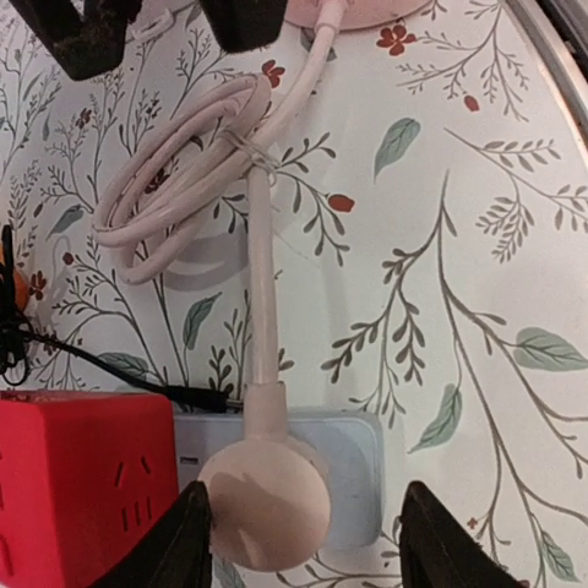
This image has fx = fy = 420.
1. Find the distance between the red cube-shaped plastic adaptor and the camera.
8.3 centimeters
2. Should you shift left or right to be lined up with the pale blue power strip?
right
3. If the gripper moves 5 centimeters in the direction it points, is it still short of the pale blue power strip, or not?
nope
4. How far does the red cube-shaped plastic adaptor sit to either side of the jaws?
left 5.9 centimeters
5. In the gripper's frame, what's the up/down move from the current aim to the red cube-shaped plastic adaptor?
up 1.1 centimeters
